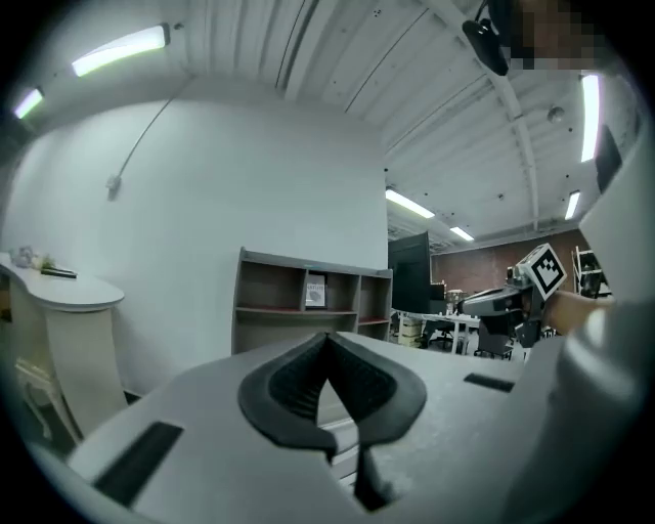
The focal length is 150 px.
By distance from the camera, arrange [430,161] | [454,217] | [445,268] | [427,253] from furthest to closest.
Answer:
[445,268] → [454,217] → [430,161] → [427,253]

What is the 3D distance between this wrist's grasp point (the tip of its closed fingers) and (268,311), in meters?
0.636

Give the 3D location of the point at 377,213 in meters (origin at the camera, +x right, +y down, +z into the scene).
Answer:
(0.404, -0.369, 1.164)

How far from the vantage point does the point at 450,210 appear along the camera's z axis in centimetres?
279.9

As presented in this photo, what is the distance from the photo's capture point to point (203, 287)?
66.6 cm

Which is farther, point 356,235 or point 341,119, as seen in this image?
point 341,119

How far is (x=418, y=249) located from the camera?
128.5 cm

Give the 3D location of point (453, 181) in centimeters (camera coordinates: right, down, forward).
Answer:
(214.3, -131.4, 199.4)

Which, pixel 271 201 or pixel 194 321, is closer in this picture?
pixel 194 321

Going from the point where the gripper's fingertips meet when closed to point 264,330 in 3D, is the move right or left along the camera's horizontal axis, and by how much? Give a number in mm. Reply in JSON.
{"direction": "left", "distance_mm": 331}

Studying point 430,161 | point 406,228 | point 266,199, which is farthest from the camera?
point 406,228

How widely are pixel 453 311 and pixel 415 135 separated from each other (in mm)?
2708

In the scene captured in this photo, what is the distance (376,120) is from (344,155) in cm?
85.7

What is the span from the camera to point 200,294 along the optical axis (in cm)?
65.4

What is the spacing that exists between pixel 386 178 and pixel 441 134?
3.636 ft

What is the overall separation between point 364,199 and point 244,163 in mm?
885

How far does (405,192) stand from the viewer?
259.0cm

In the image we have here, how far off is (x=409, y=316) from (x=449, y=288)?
2739 millimetres

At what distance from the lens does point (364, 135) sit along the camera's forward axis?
1290 millimetres

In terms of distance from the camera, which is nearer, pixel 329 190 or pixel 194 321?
pixel 194 321

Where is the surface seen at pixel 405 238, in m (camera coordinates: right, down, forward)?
(0.788, -0.207, 1.422)

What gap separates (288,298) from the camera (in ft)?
2.639

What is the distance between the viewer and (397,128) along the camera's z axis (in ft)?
4.591

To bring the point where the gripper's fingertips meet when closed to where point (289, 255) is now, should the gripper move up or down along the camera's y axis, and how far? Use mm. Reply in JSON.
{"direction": "up", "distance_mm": 79}

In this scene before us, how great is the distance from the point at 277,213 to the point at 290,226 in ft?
0.352

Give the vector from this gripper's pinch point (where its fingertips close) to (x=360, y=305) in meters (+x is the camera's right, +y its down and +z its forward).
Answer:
(0.221, 0.249, 0.874)

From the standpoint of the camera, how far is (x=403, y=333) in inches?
113.60
